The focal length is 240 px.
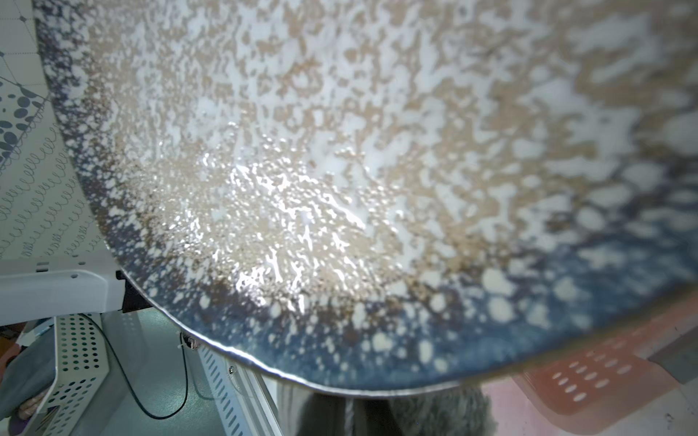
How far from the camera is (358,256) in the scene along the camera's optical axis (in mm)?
70

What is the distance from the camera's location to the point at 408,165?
6.5cm

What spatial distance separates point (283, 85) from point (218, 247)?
0.195 feet

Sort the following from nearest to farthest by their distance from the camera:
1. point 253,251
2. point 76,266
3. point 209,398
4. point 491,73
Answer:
point 491,73, point 253,251, point 76,266, point 209,398

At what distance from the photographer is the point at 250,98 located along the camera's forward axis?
0.279ft

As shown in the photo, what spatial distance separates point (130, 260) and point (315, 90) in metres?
0.108

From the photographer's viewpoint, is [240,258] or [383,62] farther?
[240,258]

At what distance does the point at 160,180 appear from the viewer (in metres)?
0.108

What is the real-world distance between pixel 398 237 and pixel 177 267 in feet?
0.294

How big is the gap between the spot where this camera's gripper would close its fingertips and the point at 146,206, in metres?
0.106

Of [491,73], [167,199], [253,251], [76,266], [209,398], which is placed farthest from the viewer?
[209,398]

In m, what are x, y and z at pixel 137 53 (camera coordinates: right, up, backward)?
(-0.094, 0.067, -0.110)

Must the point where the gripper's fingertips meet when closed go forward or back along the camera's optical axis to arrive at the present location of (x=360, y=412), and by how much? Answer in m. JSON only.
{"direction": "back", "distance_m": 0.031}

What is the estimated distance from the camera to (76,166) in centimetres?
12.8

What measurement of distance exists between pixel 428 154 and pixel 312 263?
1.76 inches

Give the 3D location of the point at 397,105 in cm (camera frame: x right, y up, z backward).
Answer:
(1.4, 2.7, -6.5)

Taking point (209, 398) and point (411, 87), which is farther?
point (209, 398)

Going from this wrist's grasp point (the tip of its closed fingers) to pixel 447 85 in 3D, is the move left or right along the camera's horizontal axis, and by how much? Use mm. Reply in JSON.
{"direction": "right", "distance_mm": 24}

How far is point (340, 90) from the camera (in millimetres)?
71

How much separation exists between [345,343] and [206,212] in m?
0.070

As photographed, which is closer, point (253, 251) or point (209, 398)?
point (253, 251)

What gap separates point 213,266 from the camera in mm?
92

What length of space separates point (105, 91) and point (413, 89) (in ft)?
0.500

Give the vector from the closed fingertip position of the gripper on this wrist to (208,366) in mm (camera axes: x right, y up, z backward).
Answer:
(-223, -181, -301)

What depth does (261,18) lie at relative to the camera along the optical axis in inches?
3.20

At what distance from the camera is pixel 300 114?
0.077 metres

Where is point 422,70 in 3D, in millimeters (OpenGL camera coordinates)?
(19, 34, -62)
